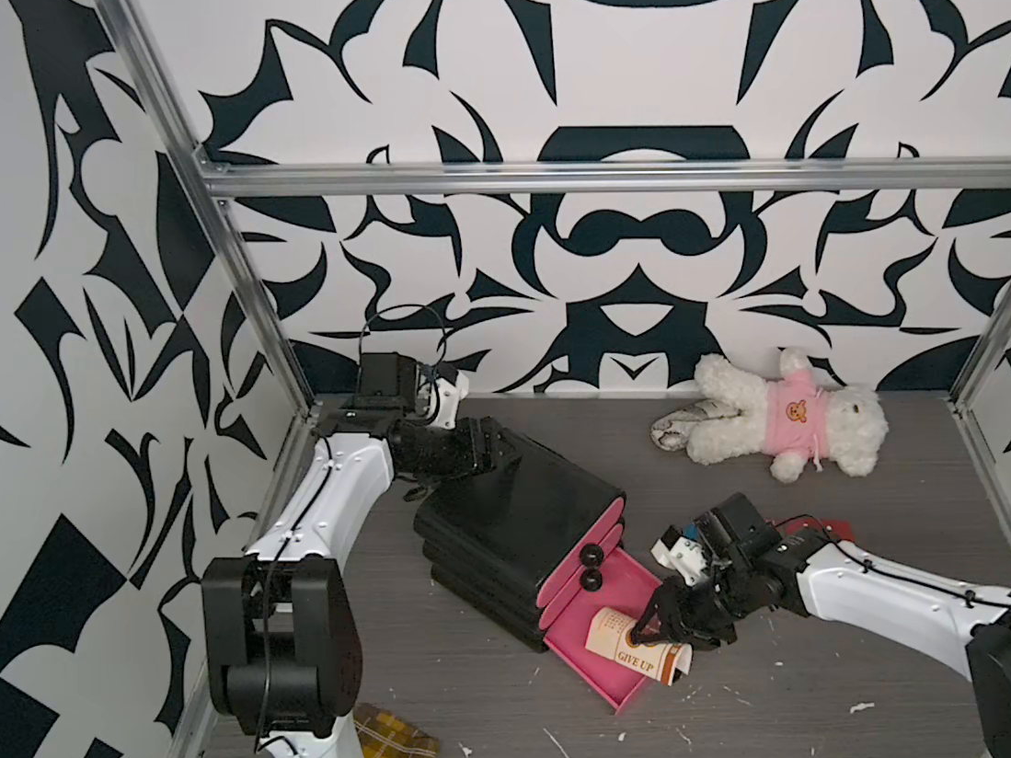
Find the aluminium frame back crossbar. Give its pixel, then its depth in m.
(364, 174), 0.945 m
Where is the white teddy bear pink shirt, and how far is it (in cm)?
(791, 419), 108.8 cm
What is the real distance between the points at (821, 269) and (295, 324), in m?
0.847
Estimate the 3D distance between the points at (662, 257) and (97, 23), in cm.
73.5
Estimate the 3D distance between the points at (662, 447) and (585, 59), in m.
0.557
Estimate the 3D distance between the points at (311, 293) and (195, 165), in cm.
23.8
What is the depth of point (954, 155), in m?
0.943
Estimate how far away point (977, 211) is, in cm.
101.2
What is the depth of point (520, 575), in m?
0.808
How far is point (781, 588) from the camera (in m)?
0.665
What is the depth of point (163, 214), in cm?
88.2
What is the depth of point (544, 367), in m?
1.224
